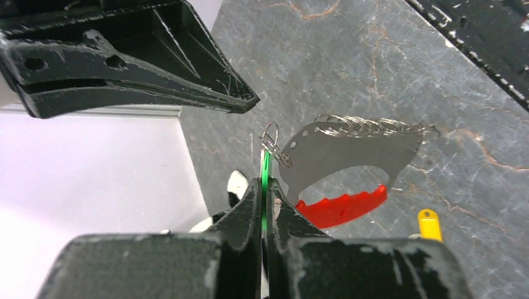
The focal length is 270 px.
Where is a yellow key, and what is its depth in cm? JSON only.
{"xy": [427, 216], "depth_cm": 32.3}
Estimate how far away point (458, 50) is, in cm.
29.2
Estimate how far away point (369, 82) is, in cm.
37.7
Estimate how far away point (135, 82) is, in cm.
15.0
